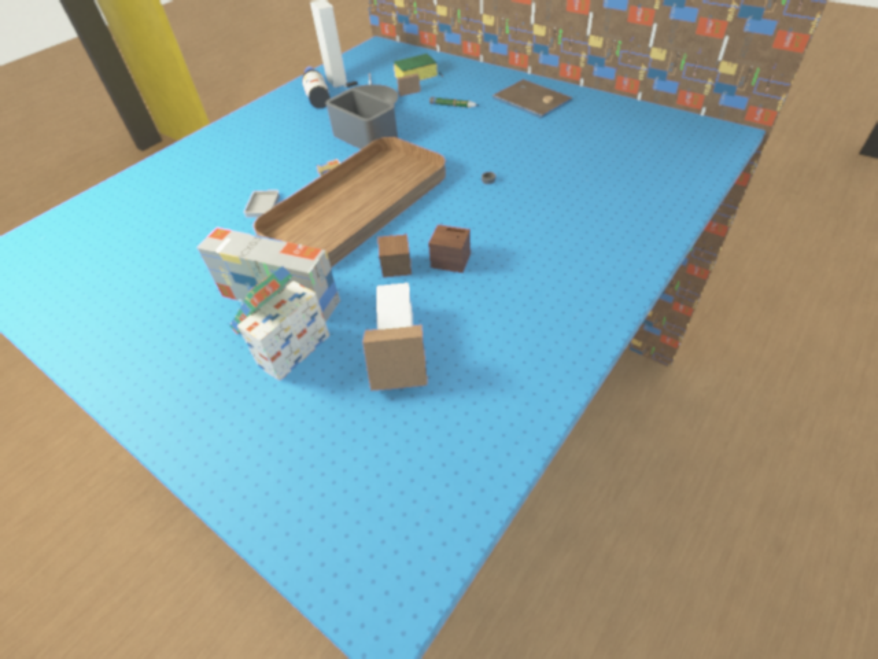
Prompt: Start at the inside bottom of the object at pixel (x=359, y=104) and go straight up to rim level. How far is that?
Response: 7.2 centimetres

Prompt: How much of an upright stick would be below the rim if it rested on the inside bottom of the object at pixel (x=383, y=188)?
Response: 3.2 centimetres

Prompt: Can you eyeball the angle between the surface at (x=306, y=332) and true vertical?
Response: 0°

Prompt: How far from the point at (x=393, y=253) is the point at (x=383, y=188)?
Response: 27.7 centimetres

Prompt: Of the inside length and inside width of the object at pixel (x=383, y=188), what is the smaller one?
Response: 19.0 centimetres

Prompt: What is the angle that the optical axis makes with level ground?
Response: 49°

